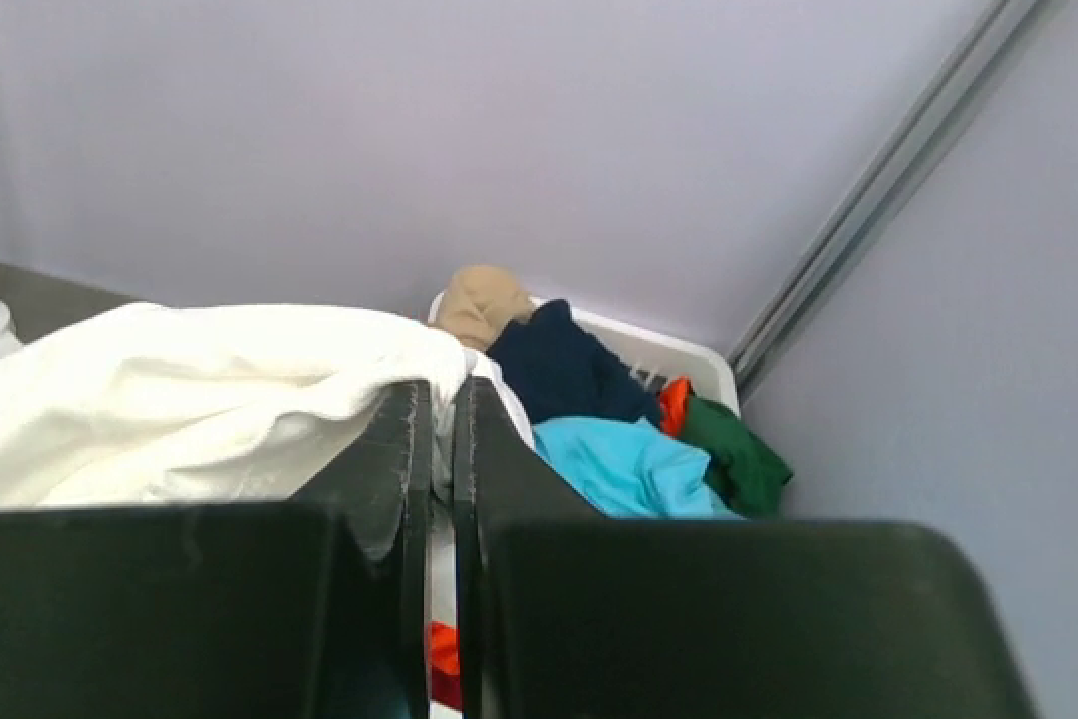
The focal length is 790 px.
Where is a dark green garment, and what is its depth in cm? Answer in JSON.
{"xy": [747, 474], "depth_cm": 64.9}
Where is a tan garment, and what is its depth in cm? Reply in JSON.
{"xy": [484, 296], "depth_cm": 65.8}
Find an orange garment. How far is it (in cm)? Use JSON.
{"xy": [675, 404], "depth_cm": 72.5}
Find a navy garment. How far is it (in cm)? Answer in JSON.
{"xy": [561, 370], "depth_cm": 60.4}
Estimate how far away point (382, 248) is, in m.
0.776
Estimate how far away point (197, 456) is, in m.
0.149
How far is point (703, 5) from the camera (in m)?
0.583
